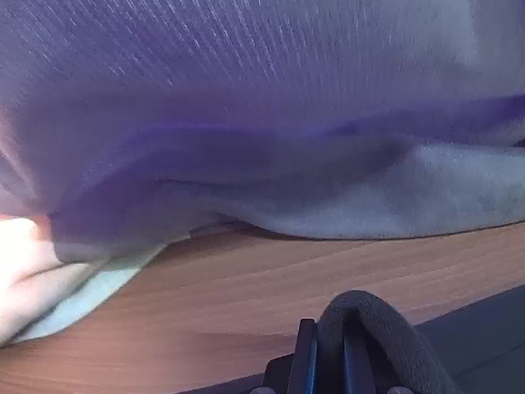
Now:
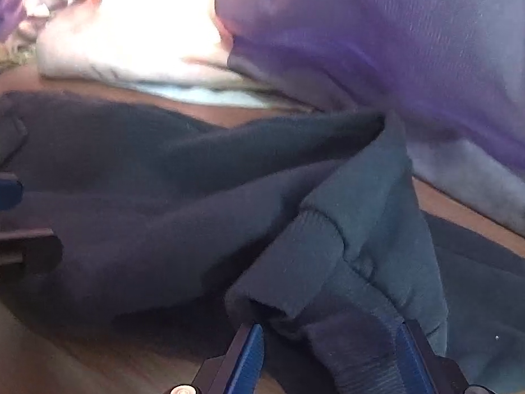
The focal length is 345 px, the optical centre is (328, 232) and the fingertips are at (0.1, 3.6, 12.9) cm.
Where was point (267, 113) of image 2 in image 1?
[147, 281]
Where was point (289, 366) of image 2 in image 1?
out of view
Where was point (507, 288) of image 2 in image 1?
out of view
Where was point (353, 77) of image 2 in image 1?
[206, 165]
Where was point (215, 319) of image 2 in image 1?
out of view
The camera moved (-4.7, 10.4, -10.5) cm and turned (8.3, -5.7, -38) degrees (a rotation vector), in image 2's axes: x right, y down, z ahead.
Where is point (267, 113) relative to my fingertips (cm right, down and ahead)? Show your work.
In image 1: (147, 281)
Lens distortion: large, but it has little effect on this depth
Corrected for the turn = (147, 281) rotated by (-8.3, 5.7, 38) degrees = (178, 218)
Parallax in y = 218 - 113 = 105 px
Pixels from centre = 218 - 232 = -14 px
Depth = (focal length · move down - pixels from centre · move ahead) / parallax = (345 · 10.4 - (-14) · (-10.5)) / 105 = (3588 - 147) / 105 = 3441 / 105 = 32.8 cm
Right of the camera ≈ -6.0 cm
Down from the camera ≈ -11.9 cm
From the fingertips = (right, down, depth) - fingertips = (-6.0, -11.9, 32.8) - (0.1, 3.6, 12.9) = (-6.1, -15.5, 19.9) cm
Would the fingertips close on that exact spot? no
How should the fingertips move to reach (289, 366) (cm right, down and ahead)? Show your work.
In image 1: out of view, so can't triangulate
Depth ≈ 12.8 cm
Right of the camera ≈ -1.5 cm
Down from the camera ≈ 5.3 cm
From the fingertips = (right, down, depth) - fingertips = (-1.5, 5.3, 12.8) - (0.1, 3.6, 12.9) = (-1.6, 1.7, -0.1) cm
Would the fingertips close on that exact spot? maybe
